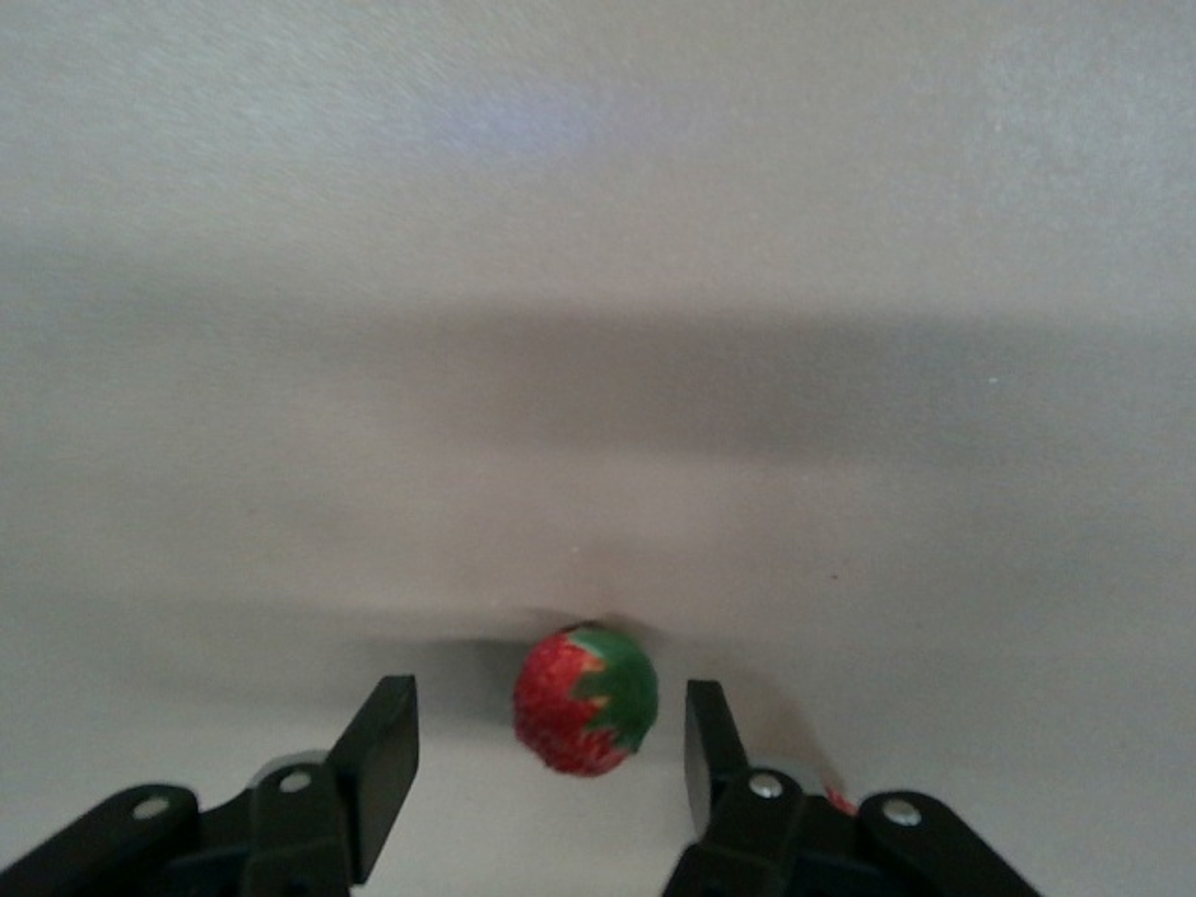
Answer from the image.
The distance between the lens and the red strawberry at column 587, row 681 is 154 millimeters.
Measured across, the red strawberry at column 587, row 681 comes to 31 millimeters.
